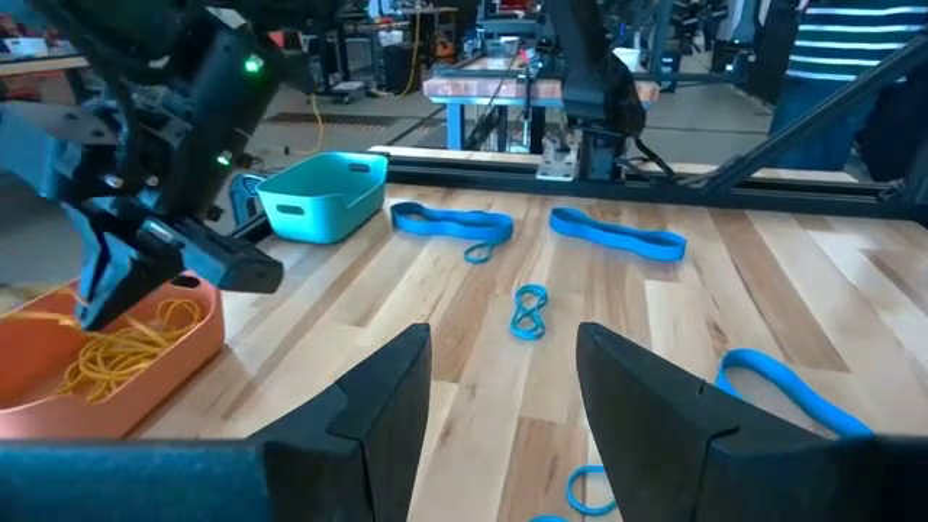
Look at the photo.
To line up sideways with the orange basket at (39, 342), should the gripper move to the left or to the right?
left
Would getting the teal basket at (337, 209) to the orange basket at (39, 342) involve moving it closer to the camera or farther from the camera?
closer
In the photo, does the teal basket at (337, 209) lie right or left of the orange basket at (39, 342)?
right
